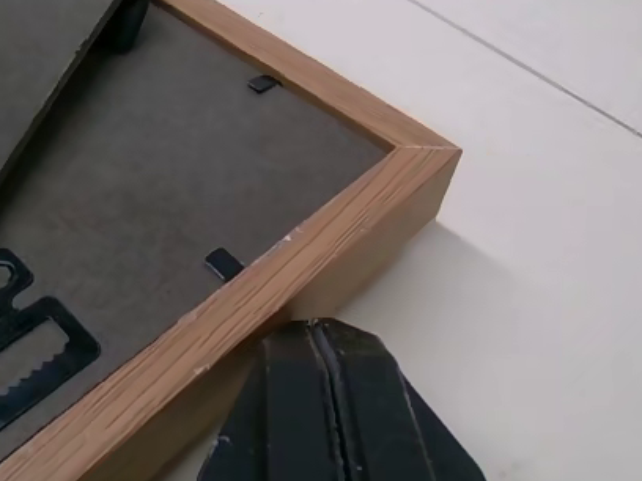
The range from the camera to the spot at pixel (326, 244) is 10.4 cm.
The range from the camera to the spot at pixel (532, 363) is 12.1 cm.
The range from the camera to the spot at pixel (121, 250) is 10.3 cm.
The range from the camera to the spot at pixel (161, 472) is 9.7 cm.
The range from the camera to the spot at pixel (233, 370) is 9.3 cm.
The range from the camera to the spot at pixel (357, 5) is 20.5 cm.
